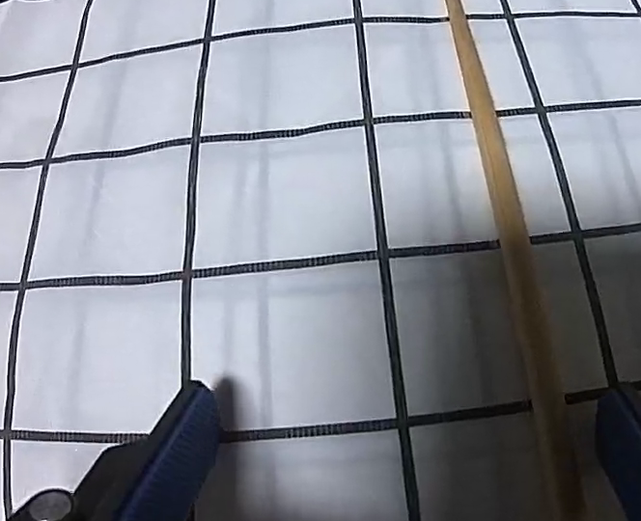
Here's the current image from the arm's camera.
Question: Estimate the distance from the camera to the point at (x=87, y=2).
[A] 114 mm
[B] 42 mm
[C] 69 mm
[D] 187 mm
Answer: D

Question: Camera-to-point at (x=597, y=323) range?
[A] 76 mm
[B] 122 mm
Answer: B

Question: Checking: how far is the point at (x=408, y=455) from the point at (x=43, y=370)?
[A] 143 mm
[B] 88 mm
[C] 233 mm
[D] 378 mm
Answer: B

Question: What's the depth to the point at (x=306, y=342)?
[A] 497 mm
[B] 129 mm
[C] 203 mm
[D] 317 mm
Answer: B

